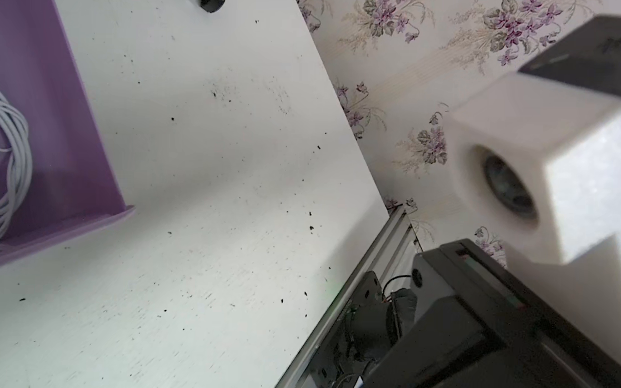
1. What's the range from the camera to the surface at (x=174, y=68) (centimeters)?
Close to 38.7 centimeters.
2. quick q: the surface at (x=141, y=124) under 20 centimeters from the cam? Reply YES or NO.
NO
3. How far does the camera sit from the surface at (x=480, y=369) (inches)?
4.2 inches from the camera.
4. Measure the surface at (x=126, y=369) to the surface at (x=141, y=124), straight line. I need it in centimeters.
About 19.2 centimeters, straight-line.
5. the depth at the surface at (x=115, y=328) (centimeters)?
It's roughly 27.1 centimeters from the lens.
